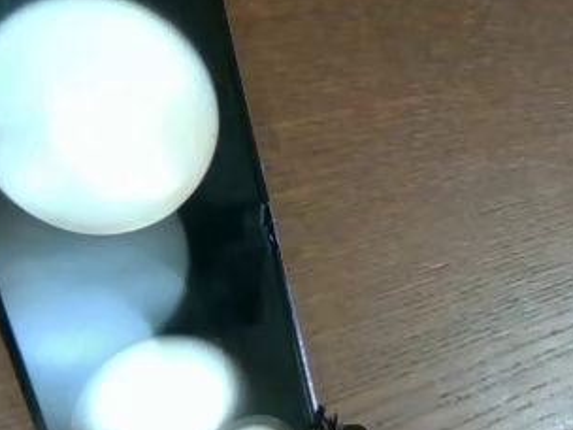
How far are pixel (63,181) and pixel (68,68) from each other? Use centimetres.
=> 2.6 centimetres.
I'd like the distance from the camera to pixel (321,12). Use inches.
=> 6.5 inches.
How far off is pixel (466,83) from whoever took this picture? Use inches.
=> 6.9 inches.
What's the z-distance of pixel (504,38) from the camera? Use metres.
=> 0.177 metres.
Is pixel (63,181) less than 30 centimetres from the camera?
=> Yes.
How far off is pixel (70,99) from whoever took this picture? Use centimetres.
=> 15.0 centimetres.
